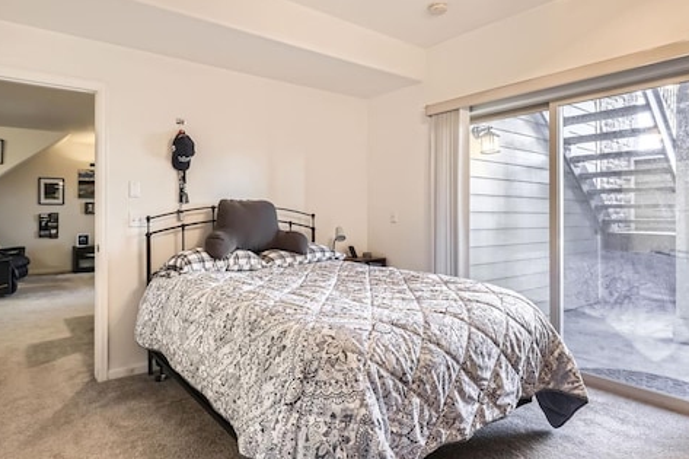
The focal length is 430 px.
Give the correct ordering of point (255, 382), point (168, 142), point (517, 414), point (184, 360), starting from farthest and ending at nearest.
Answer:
1. point (168, 142)
2. point (517, 414)
3. point (184, 360)
4. point (255, 382)

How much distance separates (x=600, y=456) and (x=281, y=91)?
3.43 m

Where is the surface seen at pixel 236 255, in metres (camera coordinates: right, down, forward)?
(-0.80, 0.19, 3.10)

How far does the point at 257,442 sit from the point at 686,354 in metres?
2.87

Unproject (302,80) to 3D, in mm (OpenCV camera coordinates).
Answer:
(-402, -1378, 3914)

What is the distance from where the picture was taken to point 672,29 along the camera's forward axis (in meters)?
2.67

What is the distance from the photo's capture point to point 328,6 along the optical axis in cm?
312

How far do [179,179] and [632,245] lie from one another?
3310 millimetres

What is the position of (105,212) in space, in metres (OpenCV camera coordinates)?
(-1.74, -0.13, 2.98)

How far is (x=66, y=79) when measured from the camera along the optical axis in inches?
110

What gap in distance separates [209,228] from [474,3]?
8.72 ft

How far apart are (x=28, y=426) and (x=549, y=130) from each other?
155 inches

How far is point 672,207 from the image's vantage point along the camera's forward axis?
2.90 metres

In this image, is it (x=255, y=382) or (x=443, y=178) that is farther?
(x=443, y=178)

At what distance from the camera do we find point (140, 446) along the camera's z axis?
7.06 ft

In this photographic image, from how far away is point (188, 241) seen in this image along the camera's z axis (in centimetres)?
342

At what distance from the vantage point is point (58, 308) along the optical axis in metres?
5.08

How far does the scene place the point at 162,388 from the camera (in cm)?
290

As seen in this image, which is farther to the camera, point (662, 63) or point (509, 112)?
point (509, 112)

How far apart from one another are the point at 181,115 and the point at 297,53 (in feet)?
3.46

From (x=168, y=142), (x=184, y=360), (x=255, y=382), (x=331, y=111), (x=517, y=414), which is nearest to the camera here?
(x=255, y=382)

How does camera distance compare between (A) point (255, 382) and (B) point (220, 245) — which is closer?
(A) point (255, 382)

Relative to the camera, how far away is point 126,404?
8.63ft
